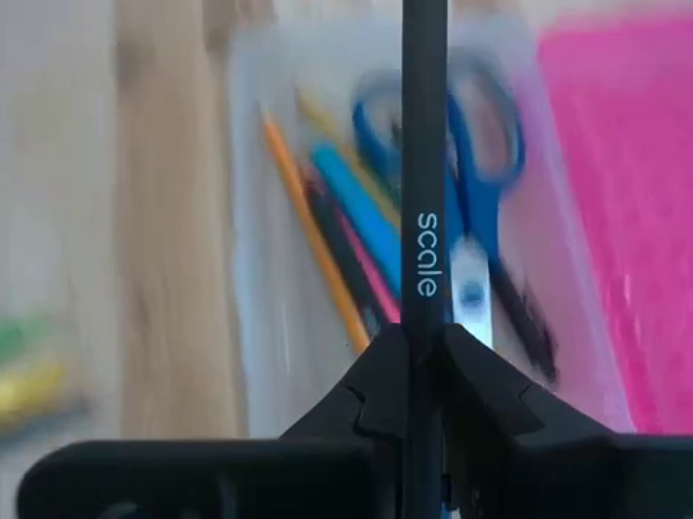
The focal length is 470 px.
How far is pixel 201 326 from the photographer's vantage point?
0.199 m

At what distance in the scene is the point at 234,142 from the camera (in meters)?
0.224

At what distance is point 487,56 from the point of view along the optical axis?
21.8 cm

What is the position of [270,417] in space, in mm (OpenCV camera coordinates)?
(-30, 64, 189)

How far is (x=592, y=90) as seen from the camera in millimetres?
240

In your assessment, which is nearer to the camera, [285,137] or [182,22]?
[285,137]

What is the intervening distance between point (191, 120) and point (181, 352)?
0.358 ft

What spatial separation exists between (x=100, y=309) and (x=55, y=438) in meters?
0.051

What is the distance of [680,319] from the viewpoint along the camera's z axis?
0.207 m

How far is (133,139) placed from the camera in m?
0.222

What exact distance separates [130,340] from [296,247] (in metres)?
0.078

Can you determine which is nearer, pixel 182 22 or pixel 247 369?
pixel 247 369

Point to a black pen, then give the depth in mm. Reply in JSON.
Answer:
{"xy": [423, 159], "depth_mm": 102}

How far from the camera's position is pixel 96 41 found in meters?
0.236

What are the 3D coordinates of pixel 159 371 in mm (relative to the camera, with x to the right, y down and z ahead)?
(-75, 45, 193)

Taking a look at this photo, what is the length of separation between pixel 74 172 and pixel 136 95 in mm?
47

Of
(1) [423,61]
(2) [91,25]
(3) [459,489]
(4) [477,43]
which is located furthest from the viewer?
(2) [91,25]

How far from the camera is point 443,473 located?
0.089 m
